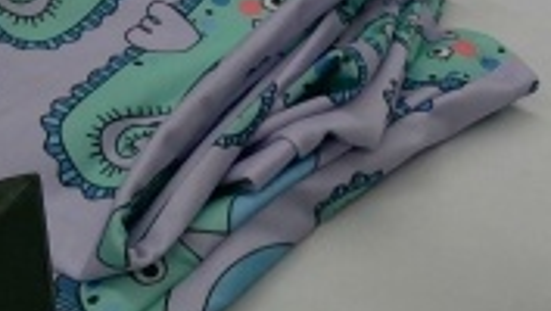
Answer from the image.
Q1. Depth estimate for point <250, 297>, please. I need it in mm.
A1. 178 mm

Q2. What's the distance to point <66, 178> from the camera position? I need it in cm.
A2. 18.7 cm

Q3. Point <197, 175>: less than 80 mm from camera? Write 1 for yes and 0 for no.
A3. 0

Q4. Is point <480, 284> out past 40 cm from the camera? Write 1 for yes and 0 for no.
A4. 0

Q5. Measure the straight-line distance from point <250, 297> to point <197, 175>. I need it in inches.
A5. 1.4 in

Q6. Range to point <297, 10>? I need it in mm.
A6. 217 mm

